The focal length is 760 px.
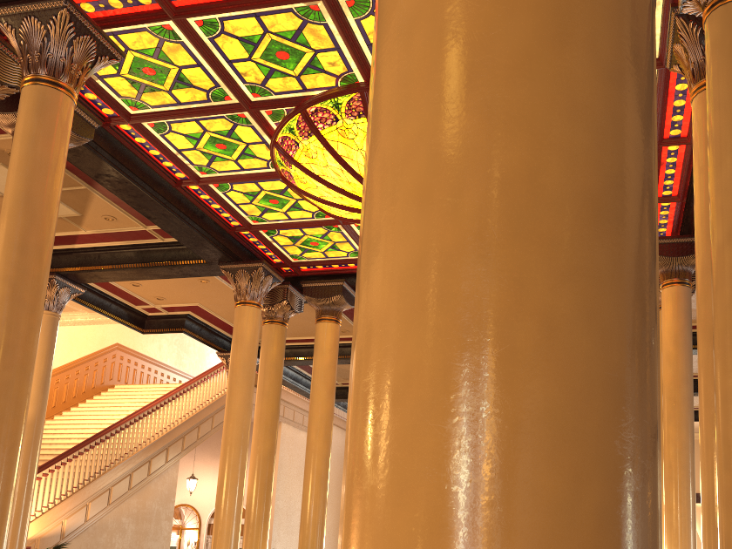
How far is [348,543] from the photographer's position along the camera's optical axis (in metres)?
0.74

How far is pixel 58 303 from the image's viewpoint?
11656 mm

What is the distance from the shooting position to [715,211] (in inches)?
166

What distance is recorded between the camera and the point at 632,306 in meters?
0.74

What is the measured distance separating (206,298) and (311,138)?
6.16 m

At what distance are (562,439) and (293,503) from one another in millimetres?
22326

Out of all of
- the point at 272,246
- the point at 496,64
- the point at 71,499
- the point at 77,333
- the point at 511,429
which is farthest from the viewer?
the point at 77,333

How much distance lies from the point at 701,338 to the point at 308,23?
12.9ft

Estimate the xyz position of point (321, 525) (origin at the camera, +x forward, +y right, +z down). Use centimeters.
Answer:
(1000, -59, 338)

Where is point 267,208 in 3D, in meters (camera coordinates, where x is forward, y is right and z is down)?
(9.68, -1.18, -0.76)

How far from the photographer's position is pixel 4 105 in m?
7.09

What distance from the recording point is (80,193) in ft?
31.9

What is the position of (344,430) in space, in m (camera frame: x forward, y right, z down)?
(26.25, -0.71, 5.43)

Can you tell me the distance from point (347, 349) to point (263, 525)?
5.45 m

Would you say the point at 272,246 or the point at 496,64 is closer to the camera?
the point at 496,64

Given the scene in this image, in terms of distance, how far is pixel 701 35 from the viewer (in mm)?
5364

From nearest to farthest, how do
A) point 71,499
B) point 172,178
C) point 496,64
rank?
point 496,64, point 172,178, point 71,499

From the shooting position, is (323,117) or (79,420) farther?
(79,420)

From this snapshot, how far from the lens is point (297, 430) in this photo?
2255cm

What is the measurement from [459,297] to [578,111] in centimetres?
23

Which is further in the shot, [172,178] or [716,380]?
[172,178]

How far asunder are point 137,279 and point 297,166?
4.54 metres

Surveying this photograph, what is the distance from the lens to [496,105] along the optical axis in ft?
2.58
